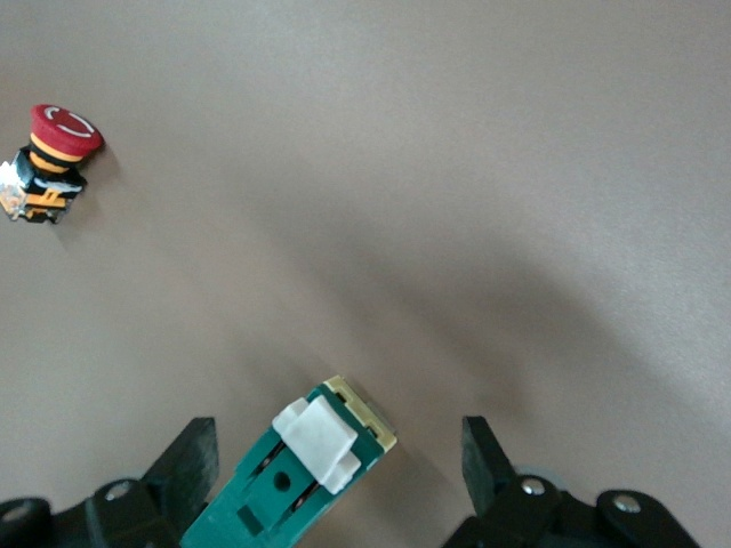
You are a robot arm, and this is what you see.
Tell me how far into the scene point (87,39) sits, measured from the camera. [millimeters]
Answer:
305 mm.
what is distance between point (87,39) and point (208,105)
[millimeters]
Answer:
124 mm.
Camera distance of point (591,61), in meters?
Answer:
0.186 m.
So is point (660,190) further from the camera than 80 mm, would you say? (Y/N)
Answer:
Y.
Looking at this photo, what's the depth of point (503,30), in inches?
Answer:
7.9 in.
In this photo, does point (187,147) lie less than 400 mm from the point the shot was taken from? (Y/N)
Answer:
Y.
